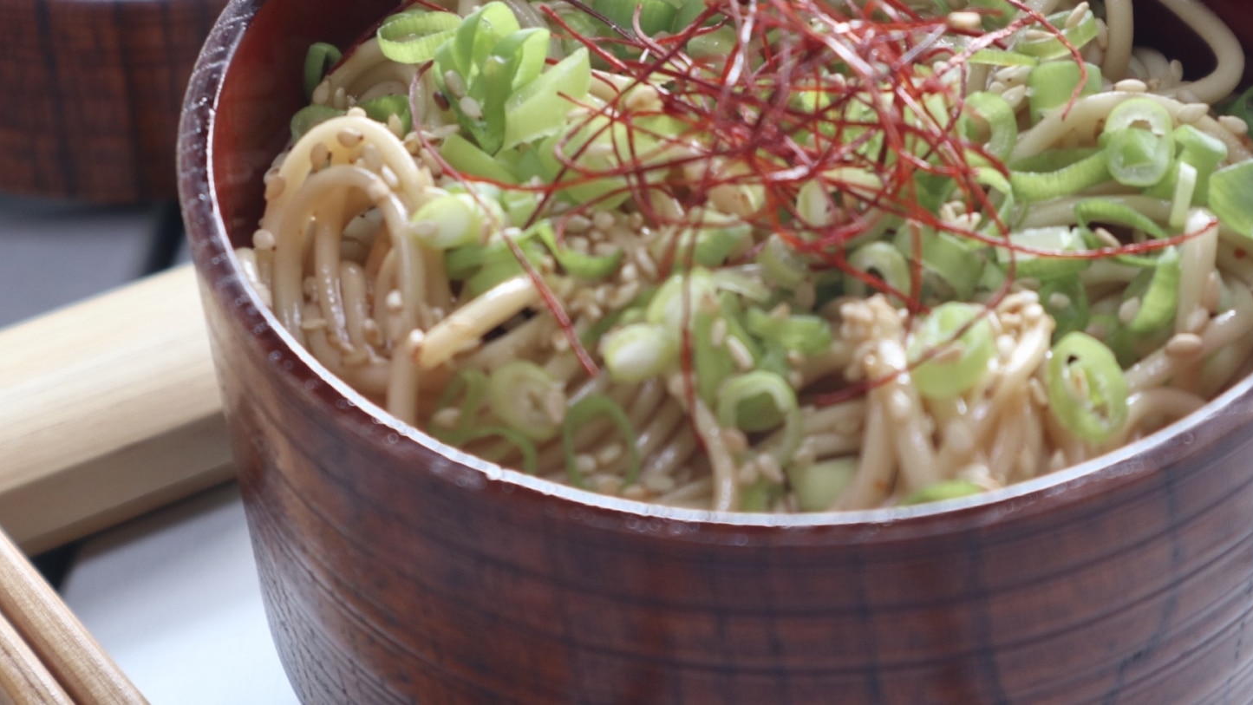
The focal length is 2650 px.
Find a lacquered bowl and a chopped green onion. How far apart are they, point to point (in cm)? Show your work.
Lacquered bowl: pixel (13, 39), depth ≈ 36.6 cm
Chopped green onion: pixel (1086, 388), depth ≈ 26.6 cm
Offset across the image ≈ 13.4 cm
Depth offset = 36.6 - 26.6 = 10.0 cm
Straight-line distance = √(offset across the image² + depth offset²) = √(13.4² + 10.0²) = 16.7 cm
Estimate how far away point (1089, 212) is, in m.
0.28
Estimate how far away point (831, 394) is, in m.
0.27
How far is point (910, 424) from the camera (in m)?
0.26
